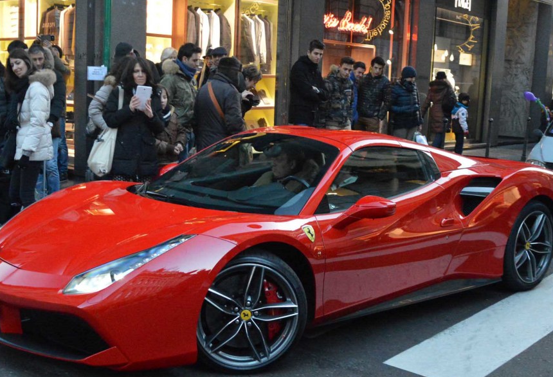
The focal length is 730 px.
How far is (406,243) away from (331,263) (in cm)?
69

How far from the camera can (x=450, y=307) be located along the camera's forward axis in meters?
5.42

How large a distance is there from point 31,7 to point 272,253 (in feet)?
29.9

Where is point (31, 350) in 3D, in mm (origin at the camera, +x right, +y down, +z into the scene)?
(-1194, 789, 3539)

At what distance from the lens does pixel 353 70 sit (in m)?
11.8

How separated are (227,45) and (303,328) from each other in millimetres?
8436

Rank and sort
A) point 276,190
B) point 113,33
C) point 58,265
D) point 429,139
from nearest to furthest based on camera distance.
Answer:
point 58,265 → point 276,190 → point 113,33 → point 429,139

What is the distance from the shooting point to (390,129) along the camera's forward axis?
1267 cm

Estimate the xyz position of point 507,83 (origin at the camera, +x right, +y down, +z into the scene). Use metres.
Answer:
(6.68, -3.03, 21.47)

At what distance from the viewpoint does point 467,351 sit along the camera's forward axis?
177 inches

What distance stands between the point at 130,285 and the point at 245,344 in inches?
31.6

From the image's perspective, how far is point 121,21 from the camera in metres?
9.68

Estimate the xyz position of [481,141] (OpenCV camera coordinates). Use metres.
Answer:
(5.31, -1.21, 19.20)

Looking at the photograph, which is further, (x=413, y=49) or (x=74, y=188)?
(x=413, y=49)

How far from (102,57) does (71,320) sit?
636 centimetres

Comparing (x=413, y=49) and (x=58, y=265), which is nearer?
(x=58, y=265)

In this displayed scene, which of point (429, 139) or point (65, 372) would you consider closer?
point (65, 372)

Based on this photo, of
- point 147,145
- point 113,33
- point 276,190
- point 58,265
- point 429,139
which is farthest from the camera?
point 429,139

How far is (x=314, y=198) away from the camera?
14.2ft

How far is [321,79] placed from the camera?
9780 millimetres

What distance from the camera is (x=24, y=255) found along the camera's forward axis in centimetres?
385

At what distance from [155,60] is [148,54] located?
10.6 inches

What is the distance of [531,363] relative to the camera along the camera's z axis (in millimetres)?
4369
